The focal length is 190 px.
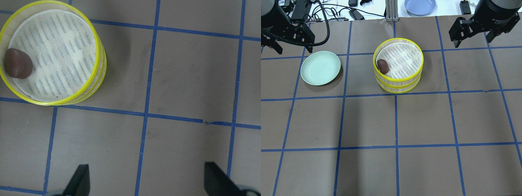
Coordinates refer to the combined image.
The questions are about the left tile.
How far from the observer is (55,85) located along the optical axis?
0.422 meters

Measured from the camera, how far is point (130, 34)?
1.685 ft

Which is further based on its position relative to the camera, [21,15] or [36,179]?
[36,179]

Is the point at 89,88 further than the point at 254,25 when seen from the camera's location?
No

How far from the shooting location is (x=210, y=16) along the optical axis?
51.5 centimetres

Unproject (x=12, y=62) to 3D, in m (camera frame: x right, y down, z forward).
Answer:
(-0.247, -0.070, 0.383)

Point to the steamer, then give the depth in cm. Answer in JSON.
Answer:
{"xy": [102, 69], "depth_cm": 45.7}

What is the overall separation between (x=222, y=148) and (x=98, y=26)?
471 millimetres

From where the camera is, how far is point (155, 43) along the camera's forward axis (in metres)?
0.513

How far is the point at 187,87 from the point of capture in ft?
1.672

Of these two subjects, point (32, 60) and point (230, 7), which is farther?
point (230, 7)

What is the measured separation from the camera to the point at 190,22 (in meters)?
0.515

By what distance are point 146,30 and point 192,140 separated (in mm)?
323

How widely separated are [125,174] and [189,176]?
0.172 metres

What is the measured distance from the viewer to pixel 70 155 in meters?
0.503

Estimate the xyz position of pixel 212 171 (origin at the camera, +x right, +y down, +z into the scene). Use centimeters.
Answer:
(5.5, 5.2, 13.0)

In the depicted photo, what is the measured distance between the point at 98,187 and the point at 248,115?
0.444m

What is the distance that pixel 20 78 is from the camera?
401mm
